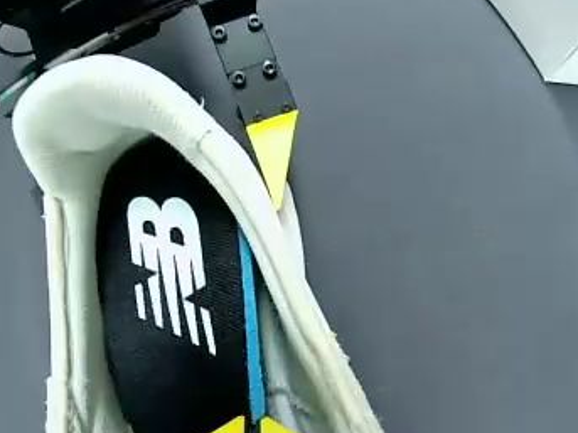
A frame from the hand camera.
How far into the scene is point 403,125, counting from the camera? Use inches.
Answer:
7.6
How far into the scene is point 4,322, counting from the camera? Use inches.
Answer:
6.6
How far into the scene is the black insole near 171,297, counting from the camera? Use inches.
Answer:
4.4
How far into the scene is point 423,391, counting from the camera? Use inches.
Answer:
6.0
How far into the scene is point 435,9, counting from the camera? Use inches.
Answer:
8.9
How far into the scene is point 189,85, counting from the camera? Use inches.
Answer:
8.2
